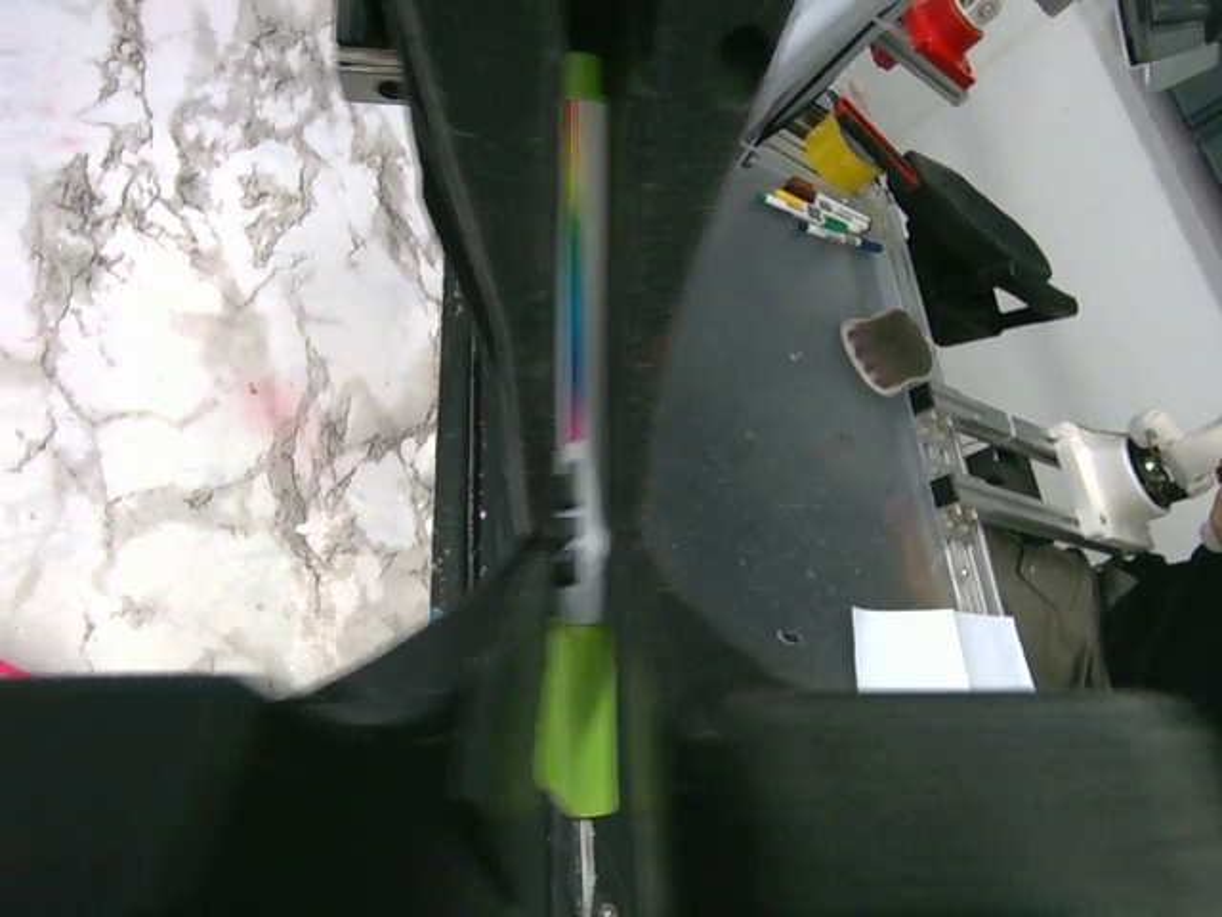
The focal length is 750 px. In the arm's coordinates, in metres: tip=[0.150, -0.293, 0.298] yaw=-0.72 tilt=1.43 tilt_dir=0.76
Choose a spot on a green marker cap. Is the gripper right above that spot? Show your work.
Green marker cap: at (583, 67)
Going straight down, the gripper lands at: (584, 561)
Offset right in the image ≈ -0.037 m
Offset up in the image ≈ 0.054 m
Image right, in the arm's axes = (cos(yaw), sin(yaw)) = (cos(-0.72), sin(-0.72)) = (0.752, -0.659)
Image up, in the arm's axes = (-sin(yaw), cos(yaw)) = (0.659, 0.752)
Move = offset right × image right + offset up × image up = -0.037 × (0.752, -0.659) + 0.054 × (0.659, 0.752) = (0.008, 0.065) m
Goal = tip + move = (0.150, -0.293) + (0.008, 0.065) = (0.158, -0.228) m
Distance to move = √(0.008² + 0.065²) = 0.065 m
Lined up (within 0.02 m)? 0.065 ≥ 0.02, so no
